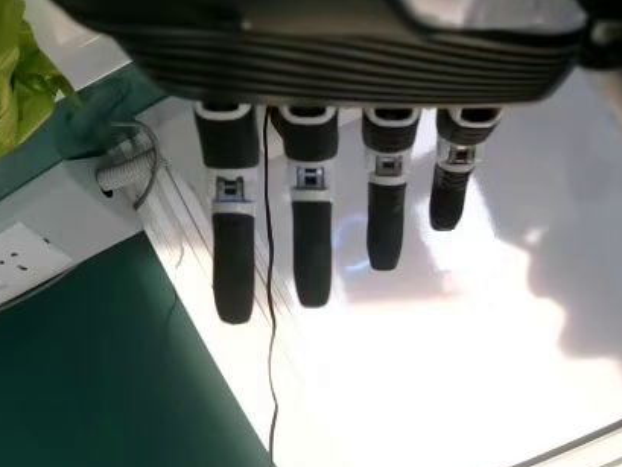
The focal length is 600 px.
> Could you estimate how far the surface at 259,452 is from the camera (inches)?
Approximately 24.3 in.
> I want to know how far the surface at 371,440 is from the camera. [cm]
About 59.8 cm from the camera.
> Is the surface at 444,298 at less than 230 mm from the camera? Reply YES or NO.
NO
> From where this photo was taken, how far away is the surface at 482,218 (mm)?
Its depth is about 532 mm.
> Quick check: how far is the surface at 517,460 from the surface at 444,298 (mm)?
Looks like 208 mm.
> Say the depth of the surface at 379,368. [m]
Roughly 0.578 m.
